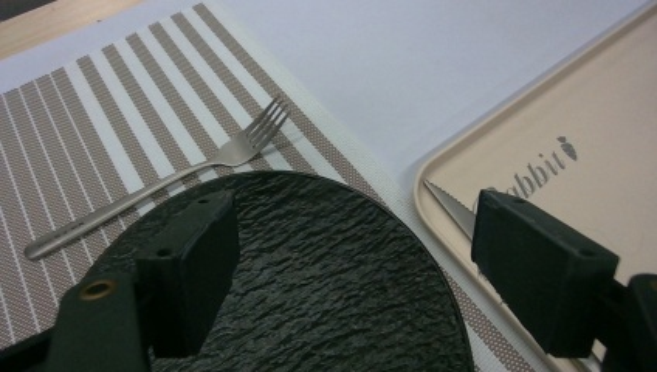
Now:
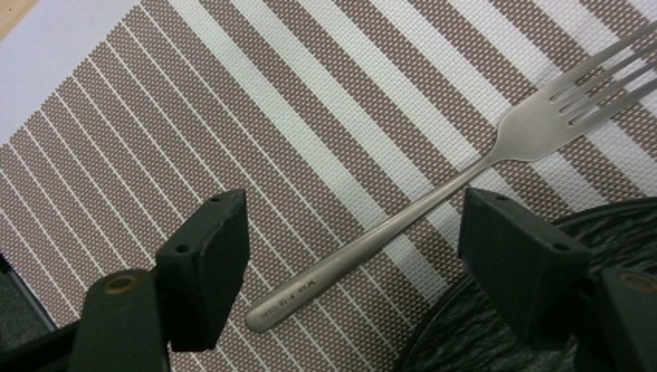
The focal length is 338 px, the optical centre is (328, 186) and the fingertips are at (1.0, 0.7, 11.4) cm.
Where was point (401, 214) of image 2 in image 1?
[154, 185]
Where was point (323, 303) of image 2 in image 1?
[87, 242]
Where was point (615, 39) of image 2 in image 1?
[271, 99]
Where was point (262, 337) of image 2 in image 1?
[34, 265]
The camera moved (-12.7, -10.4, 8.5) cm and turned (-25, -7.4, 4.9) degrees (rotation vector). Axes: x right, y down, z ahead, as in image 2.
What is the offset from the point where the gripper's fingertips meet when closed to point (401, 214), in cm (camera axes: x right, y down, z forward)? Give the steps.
Match in image 1: (154, 185)
Lens distortion: small
Without the rotation = (154, 185) rotated by (25, 7.4, -4.9) degrees = (188, 46)
Disparity in x = 188 - 401 = -213 px
Pixels from centre = 188 - 328 = -140 px
Depth = (focal length * move right - pixels from centre * move ahead) / disparity = (338 * (-12.7) - (-140) * 8.5) / (-213) = (-4292.6 - (-1190)) / (-213) = -3102.6 / (-213) = 14.6 cm
Right of the camera = (x - centre x) * depth / focal length = (401 - 328) * 14.6 / 338 = 3.2 cm
Down from the camera = (y - centre y) * depth / focal length = (214 - 186) * 14.6 / 338 = 1.2 cm
From the fingertips = (right, down, depth) - fingertips = (3.2, 1.2, 14.6) - (1.0, 0.7, 11.4) = (2.2, 0.5, 3.2) cm
Between the fingers? no
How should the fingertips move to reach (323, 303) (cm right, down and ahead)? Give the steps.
Match in image 1: (87, 242)
Lens distortion: small
Without the rotation = (87, 242) rotated by (25, 7.4, -4.9) degrees = (145, 111)
Disparity in y = 111 - 303 = -192 px
Pixels from centre = 111 - 186 = -75 px
Depth = (focal length * move down - pixels from centre * move ahead) / disparity = (338 * (-10.4) - (-75) * 8.5) / (-192) = (-3515.2 - (-637.5)) / (-192) = -2877.7 / (-192) = 15.0 cm
Right of the camera = (x - centre x) * depth / focal length = (323 - 328) * 15.0 / 338 = -0.2 cm
Down from the camera = (y - centre y) * depth / focal length = (303 - 186) * 15.0 / 338 = 5.2 cm
From the fingertips = (right, down, depth) - fingertips = (-0.2, 5.2, 15.0) - (1.0, 0.7, 11.4) = (-1.2, 4.5, 3.6) cm
Between the fingers? no
